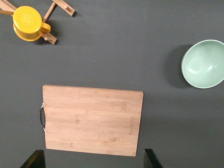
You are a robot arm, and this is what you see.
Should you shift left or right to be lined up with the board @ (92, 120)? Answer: left
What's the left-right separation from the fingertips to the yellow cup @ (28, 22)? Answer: left: 18.4 centimeters
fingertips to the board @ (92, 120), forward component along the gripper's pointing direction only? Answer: 41.2 centimeters
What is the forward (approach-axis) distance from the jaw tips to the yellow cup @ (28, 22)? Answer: 27.8 centimeters
